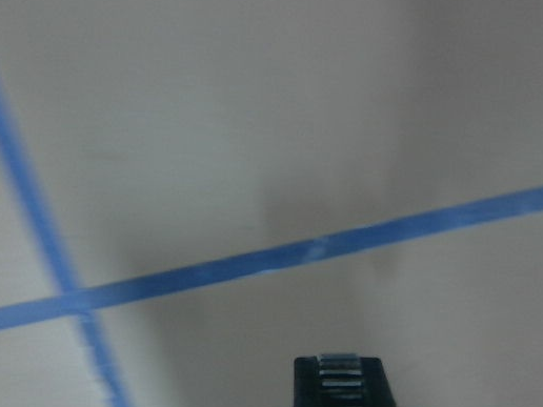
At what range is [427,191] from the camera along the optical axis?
193 millimetres

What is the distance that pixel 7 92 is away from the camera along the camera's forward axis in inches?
7.50

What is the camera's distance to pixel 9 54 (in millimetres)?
187

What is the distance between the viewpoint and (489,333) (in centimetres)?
20.7

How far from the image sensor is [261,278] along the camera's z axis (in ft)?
0.67

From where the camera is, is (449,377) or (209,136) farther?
(449,377)

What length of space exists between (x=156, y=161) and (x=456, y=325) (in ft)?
0.47

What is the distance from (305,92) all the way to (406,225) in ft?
0.22

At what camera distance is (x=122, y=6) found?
0.18 m

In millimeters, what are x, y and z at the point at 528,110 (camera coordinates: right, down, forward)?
(99, -36, 184)

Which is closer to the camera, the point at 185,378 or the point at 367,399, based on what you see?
the point at 367,399

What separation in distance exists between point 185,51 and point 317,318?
4.72 inches

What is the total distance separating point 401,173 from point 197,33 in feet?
0.31

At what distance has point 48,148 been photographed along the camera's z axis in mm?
195

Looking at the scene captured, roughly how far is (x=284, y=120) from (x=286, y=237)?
0.05m

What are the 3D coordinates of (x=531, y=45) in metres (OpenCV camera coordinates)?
(0.097, -0.059, 0.178)

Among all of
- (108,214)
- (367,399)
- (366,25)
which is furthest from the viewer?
(108,214)

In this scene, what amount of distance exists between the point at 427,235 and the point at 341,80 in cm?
7.2

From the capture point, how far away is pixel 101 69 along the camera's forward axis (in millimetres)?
187

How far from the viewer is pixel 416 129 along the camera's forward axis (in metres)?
0.19

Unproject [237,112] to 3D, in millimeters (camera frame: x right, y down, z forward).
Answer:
(-13, -35, 189)

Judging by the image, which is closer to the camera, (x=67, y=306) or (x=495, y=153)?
(x=495, y=153)

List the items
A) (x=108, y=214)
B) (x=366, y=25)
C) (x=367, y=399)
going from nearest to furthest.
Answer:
(x=367, y=399) → (x=366, y=25) → (x=108, y=214)
